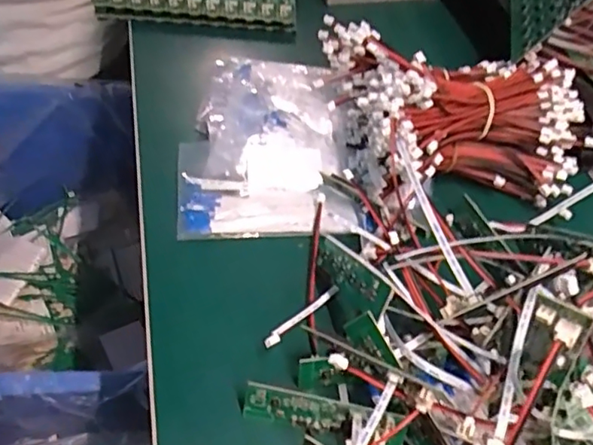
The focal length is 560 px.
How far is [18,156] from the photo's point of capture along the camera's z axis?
2.372 ft

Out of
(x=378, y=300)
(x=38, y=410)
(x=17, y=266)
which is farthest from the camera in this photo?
(x=17, y=266)

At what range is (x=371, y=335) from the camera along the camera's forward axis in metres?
0.295

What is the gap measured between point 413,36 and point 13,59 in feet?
1.614

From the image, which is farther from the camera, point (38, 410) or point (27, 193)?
point (27, 193)

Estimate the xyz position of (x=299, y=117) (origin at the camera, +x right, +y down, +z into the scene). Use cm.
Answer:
(0.2, -7.8, 42.0)

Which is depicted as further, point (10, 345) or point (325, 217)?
point (10, 345)

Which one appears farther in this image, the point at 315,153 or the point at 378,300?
the point at 315,153

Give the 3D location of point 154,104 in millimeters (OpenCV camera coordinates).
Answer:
(-116, -96, 457)

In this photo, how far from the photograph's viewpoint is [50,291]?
706 mm

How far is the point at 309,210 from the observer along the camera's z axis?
0.388 meters

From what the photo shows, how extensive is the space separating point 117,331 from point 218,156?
1.184ft

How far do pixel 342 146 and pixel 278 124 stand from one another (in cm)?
5.1

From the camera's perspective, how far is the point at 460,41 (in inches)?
27.46

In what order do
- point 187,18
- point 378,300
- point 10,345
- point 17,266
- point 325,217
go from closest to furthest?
1. point 378,300
2. point 325,217
3. point 187,18
4. point 10,345
5. point 17,266

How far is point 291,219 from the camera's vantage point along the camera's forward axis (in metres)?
0.381

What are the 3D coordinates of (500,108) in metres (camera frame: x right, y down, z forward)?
(0.139, -0.078, 0.388)

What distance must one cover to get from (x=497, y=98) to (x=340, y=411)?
0.235 metres

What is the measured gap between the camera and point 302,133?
41.6cm

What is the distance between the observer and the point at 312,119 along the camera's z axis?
0.435 metres

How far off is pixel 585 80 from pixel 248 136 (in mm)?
244

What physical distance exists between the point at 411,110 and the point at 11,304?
1.890ft

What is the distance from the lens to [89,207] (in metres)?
0.753
